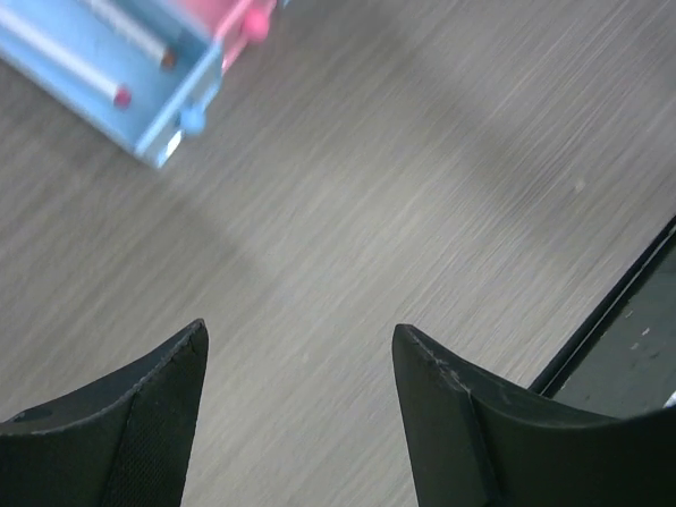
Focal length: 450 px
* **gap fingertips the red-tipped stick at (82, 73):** 24.4 centimeters
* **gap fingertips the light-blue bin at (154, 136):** 15.3 centimeters
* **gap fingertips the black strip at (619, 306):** 39.6 centimeters
